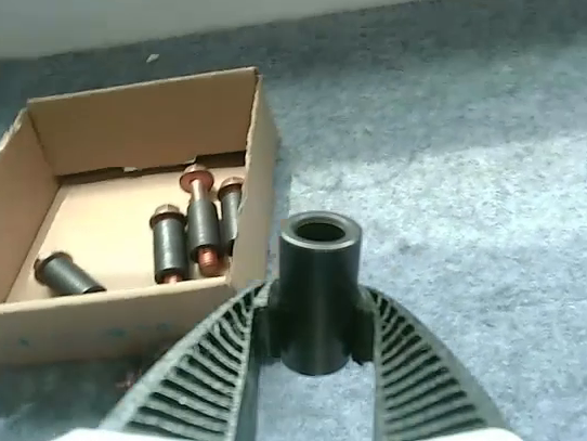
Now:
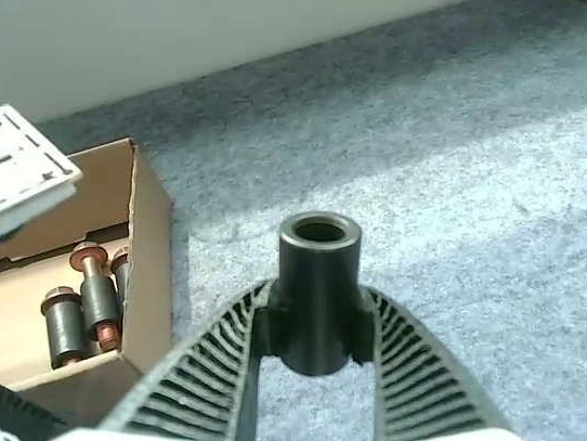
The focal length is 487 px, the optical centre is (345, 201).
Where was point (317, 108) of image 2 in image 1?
[437, 67]
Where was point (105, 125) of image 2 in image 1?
[223, 52]
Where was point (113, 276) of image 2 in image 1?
[217, 203]
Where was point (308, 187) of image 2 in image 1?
[418, 148]
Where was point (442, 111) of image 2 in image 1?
[577, 90]
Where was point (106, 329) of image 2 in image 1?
[207, 254]
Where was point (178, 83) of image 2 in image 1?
[297, 21]
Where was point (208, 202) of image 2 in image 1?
[314, 145]
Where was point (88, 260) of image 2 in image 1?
[196, 183]
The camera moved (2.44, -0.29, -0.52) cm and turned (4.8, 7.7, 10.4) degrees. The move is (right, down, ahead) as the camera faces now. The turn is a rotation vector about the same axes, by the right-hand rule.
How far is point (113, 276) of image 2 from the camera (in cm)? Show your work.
Match in image 1: (217, 203)
Lens distortion: small
With the camera's turn undone = (217, 203) rotated by (-4.8, -7.7, -10.4) degrees = (150, 275)
Shift in x = 150 − 113 = 37 px
Pixels from centre = 150 − 345 = -195 px
Depth = (focal length × move right − pixels from centre × move ahead) / shift = (487 × 2.44 − (-195) × (-0.52)) / 37 = (1188.28 − 101.4) / 37 = 1086.88 / 37 = 29.4 cm
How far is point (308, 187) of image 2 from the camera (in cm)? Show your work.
Match in image 1: (418, 148)
Lens distortion: small
With the camera's turn undone = (418, 148) rotated by (-4.8, -7.7, -10.4) degrees = (345, 183)
Shift in x = 345 − 308 = 37 px
Pixels from centre = 345 − 345 = 0 px
Depth = (focal length × move right − pixels from centre × move ahead) / shift = (487 × 2.44 − 0 × (-0.52)) / 37 = (1188.28 − 0) / 37 = 1188.28 / 37 = 32.1 cm
